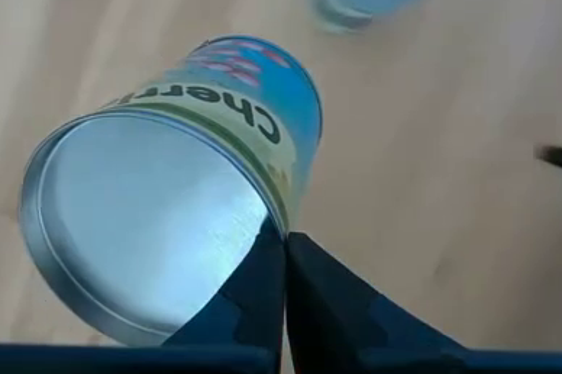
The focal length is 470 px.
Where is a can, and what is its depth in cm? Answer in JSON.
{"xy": [162, 176], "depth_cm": 11.7}
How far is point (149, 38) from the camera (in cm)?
37.6
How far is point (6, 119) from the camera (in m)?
0.382
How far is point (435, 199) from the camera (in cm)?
38.6
